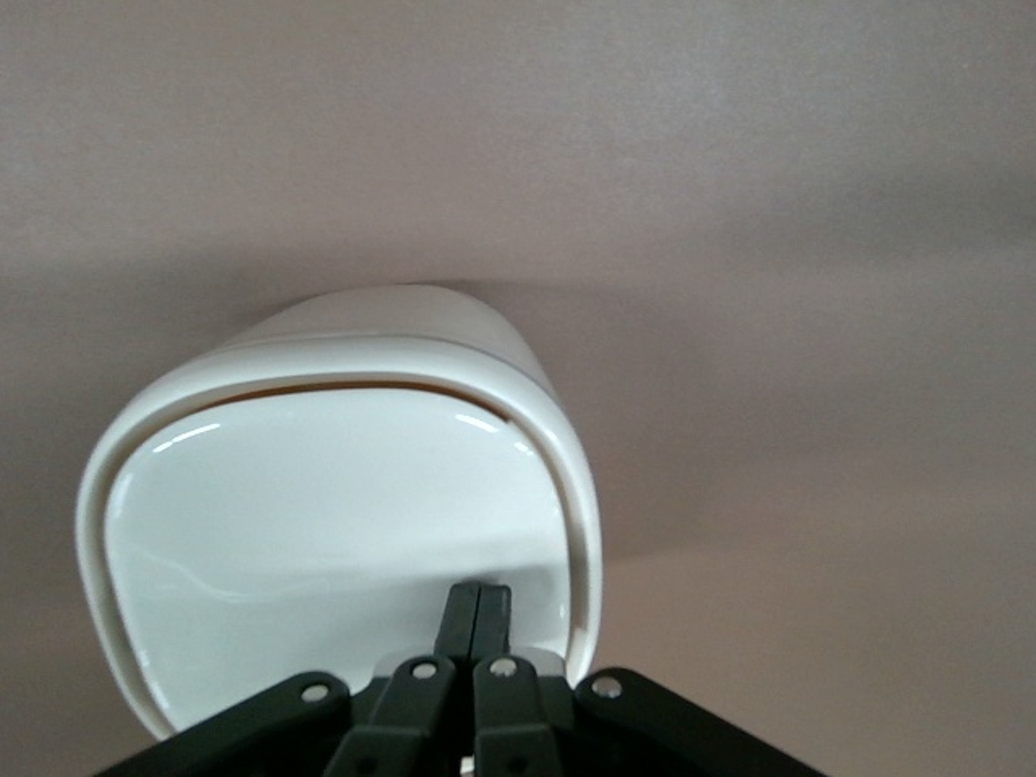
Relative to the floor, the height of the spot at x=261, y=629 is 134 mm.
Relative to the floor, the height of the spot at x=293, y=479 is 134 mm.
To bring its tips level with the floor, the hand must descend 138 mm.
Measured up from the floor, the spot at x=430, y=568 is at 134 mm.
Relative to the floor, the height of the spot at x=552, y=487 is 133 mm.
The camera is 268 mm above the floor.
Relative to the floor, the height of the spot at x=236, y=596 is 134 mm.
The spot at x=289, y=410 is 134 mm above the floor.
